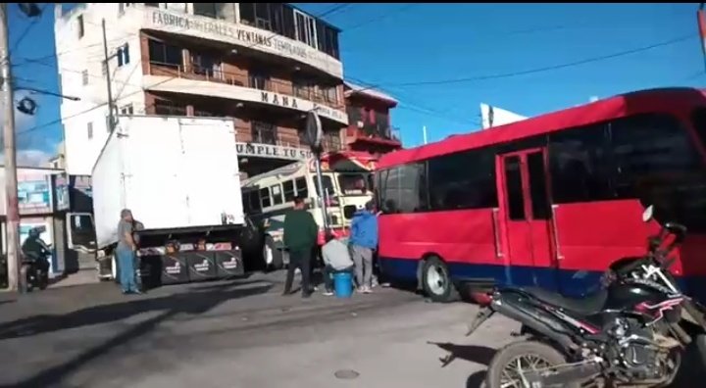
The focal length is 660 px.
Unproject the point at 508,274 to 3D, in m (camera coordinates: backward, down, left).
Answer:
(-9.77, 1.20, -2.30)

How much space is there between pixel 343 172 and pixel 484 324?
967 centimetres

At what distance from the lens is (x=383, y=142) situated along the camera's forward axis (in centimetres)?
5516

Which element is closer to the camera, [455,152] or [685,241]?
[685,241]

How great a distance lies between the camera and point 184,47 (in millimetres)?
38188

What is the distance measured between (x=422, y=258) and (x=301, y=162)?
7983 mm

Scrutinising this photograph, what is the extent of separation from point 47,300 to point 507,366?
40.0 feet

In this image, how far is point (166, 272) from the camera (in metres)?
15.9

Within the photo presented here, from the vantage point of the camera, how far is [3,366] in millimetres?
7215

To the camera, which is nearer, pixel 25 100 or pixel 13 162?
pixel 13 162

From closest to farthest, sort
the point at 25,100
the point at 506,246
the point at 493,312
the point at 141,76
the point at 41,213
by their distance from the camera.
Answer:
the point at 493,312 → the point at 506,246 → the point at 25,100 → the point at 41,213 → the point at 141,76

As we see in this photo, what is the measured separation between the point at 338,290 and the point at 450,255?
254cm

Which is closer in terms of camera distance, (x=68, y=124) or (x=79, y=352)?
(x=79, y=352)

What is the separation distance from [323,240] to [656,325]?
12.1 meters

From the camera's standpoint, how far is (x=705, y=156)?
6.96m

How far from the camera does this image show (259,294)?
44.1 feet

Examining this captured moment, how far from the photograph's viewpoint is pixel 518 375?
506 cm

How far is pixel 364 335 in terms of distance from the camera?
8.45m

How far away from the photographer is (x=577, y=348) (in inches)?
196

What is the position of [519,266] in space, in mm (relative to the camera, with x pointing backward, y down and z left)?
(-9570, 1045, -2409)

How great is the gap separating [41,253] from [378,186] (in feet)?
35.7

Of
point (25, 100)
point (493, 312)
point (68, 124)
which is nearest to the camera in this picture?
point (493, 312)

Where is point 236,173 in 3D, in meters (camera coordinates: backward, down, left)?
(-16.61, -0.51, 2.92)
